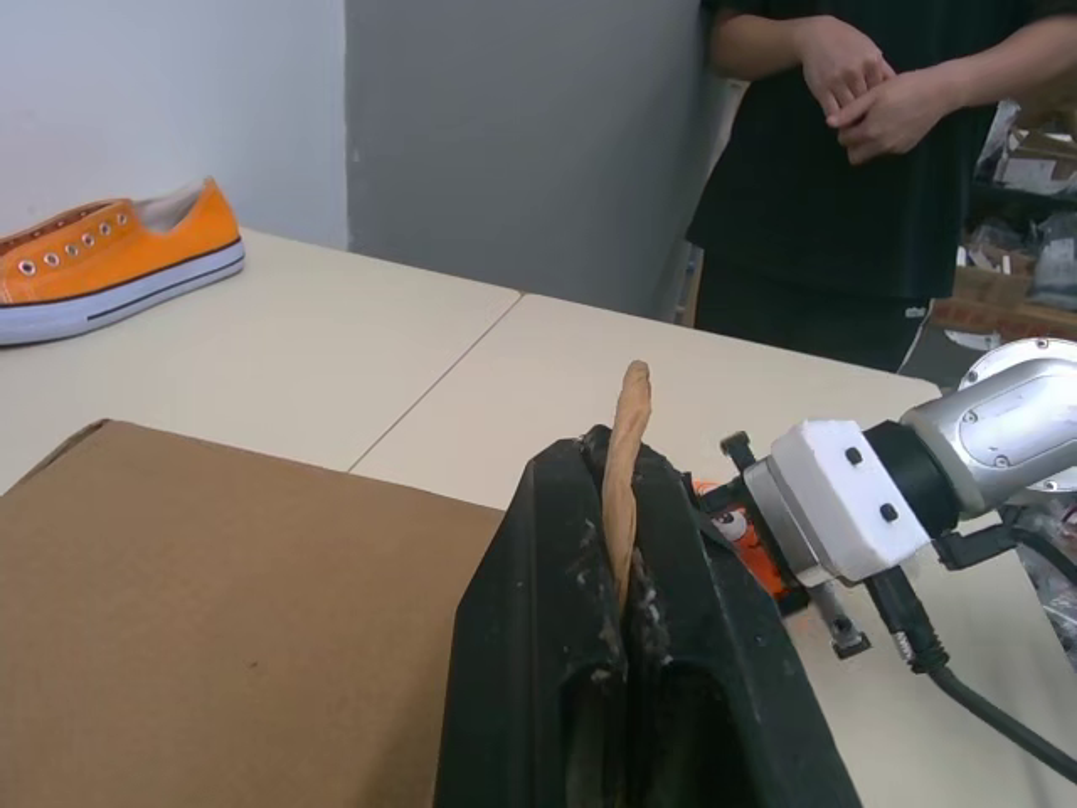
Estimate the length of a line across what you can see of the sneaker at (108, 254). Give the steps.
Physical size ≈ 8.9 cm
Edges: (91, 203), (129, 315)
Size in the image = √((129 − 91)² + (315 − 203)²) = 118 px
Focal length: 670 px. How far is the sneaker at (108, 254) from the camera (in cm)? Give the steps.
Depth = focal length × physical size / size in the image = 670 × 8.9 / 118 = 50.5 cm
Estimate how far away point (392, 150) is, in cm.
90.8
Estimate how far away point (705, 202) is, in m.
0.918
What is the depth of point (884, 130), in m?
0.706
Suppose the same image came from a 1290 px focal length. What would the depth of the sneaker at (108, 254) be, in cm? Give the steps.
Depth = focal length × physical size / size in the image = 1290 × 8.9 / 118 = 97.3 cm
